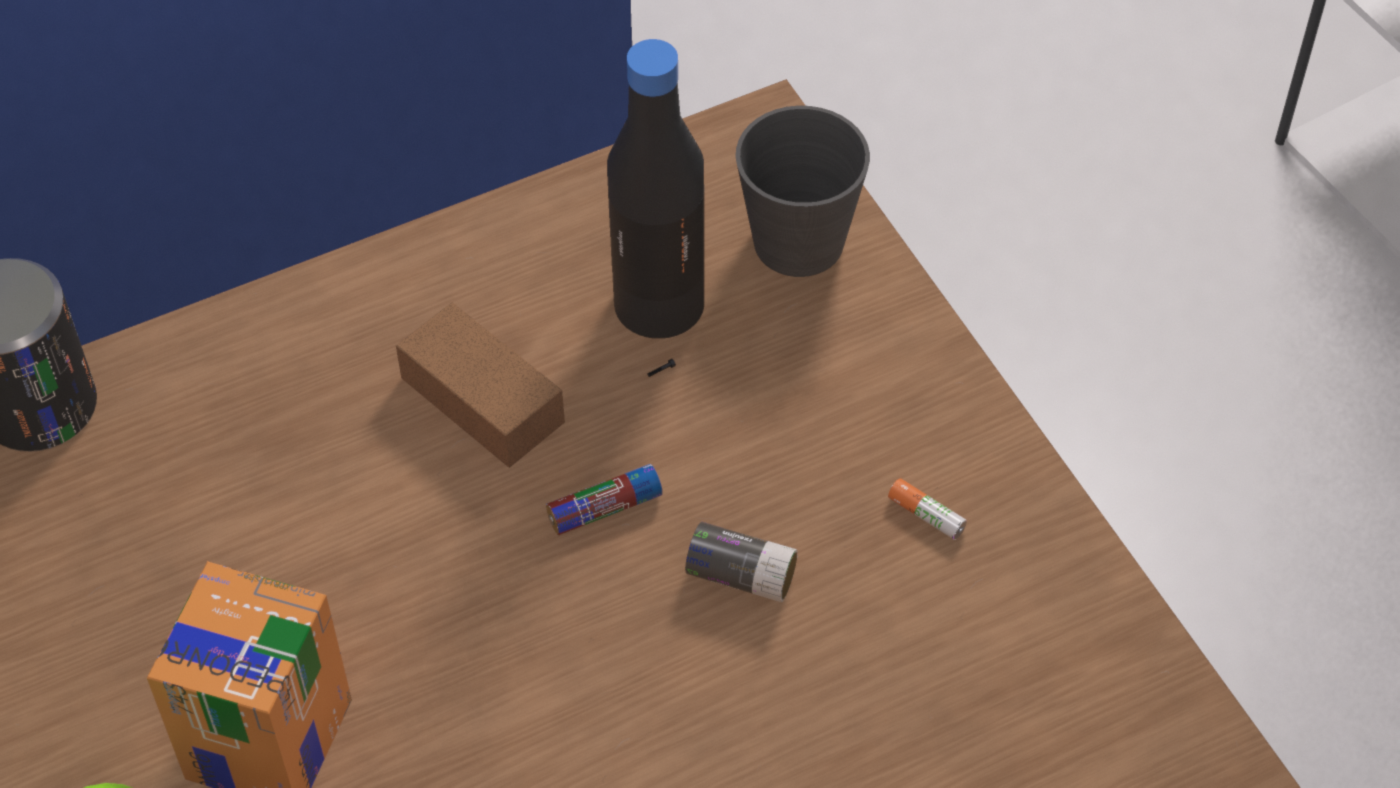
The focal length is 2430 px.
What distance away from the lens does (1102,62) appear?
8.648ft

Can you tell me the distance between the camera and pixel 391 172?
2.04 m

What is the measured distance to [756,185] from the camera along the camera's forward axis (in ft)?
5.28

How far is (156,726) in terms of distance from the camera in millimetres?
1418

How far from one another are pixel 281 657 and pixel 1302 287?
1437 mm

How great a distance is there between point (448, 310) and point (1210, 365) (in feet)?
3.52

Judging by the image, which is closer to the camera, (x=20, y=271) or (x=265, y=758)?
(x=265, y=758)

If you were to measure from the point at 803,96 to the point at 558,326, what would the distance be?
42.23 inches

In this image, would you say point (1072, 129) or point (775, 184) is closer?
point (775, 184)

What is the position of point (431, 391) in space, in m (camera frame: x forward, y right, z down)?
(1.541, -0.171, -0.002)

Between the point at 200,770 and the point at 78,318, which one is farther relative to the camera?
the point at 78,318

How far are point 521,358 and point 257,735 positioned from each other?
32.5 cm

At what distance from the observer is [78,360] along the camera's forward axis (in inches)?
59.33

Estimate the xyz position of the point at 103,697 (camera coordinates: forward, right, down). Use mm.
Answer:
(1430, -352, 179)

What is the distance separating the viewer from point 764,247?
160.1 cm

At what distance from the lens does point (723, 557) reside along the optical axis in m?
1.45

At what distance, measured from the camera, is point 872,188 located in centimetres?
253.1
